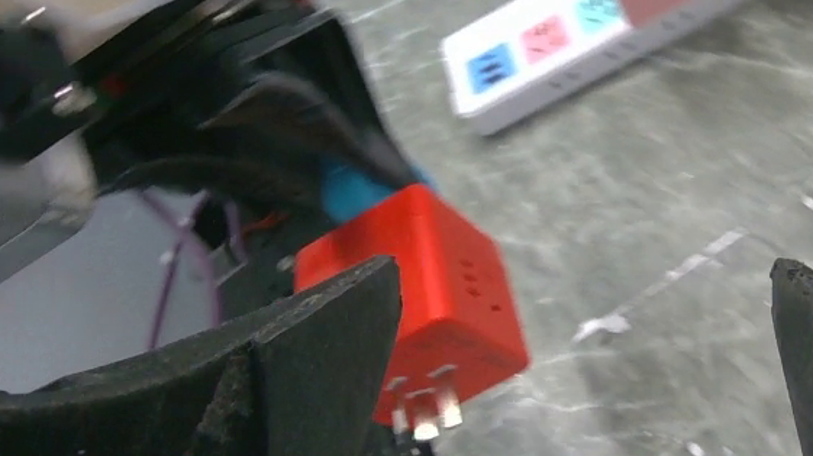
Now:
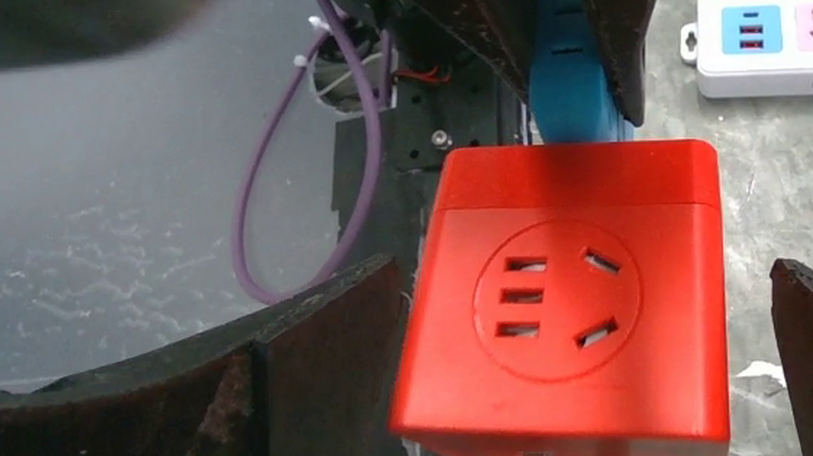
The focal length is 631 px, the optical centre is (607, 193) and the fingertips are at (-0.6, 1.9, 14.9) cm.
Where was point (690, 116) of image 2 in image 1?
[480, 156]
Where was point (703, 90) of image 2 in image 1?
[481, 131]
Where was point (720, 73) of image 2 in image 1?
[479, 110]
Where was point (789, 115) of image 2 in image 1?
[552, 119]
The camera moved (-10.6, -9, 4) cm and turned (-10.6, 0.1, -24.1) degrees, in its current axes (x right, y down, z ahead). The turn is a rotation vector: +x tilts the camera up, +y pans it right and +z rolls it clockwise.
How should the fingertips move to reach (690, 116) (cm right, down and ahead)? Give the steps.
Same point in image 1: (480, 156)
Lens distortion: small
Without the rotation = (480, 156) rotated by (10.6, -0.1, 24.1) degrees = (526, -12)
Parallax in x = 526 - 690 = -164 px
Pixels from centre = 526 - 607 = -81 px
Depth = (focal length × move right - pixels from centre × move ahead) / parallax = (631 × (-10.6) - (-81) × 4) / (-164) = (-6688.6 - (-324)) / (-164) = -6364.6 / (-164) = 38.8 cm
Right of the camera = (x - centre x) × depth / focal length = (690 - 607) × 38.8 / 631 = 5.1 cm
Down from the camera = (y - centre y) × depth / focal length = (116 - 193) × 38.8 / 631 = -4.7 cm
Offset = (right, down, depth) - fingertips = (5.1, -4.7, 38.8) - (-0.6, 1.9, 14.9) = (5.7, -6.6, 23.9) cm
Would the fingertips close on that exact spot? no
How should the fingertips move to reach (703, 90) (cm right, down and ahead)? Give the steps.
Same point in image 1: (481, 131)
Lens distortion: small
Without the rotation = (481, 131) rotated by (10.6, -0.1, 24.1) degrees = (537, -36)
Parallax in x = 537 - 703 = -166 px
Pixels from centre = 537 - 607 = -70 px
Depth = (focal length × move right - pixels from centre × move ahead) / parallax = (631 × (-10.6) - (-70) × 4) / (-166) = (-6688.6 - (-280)) / (-166) = -6408.6 / (-166) = 38.6 cm
Right of the camera = (x - centre x) × depth / focal length = (703 - 607) × 38.6 / 631 = 5.9 cm
Down from the camera = (y - centre y) × depth / focal length = (90 - 193) × 38.6 / 631 = -6.3 cm
Offset = (right, down, depth) - fingertips = (5.9, -6.3, 38.6) - (-0.6, 1.9, 14.9) = (6.5, -8.2, 23.7) cm
Would the fingertips close on that exact spot? no
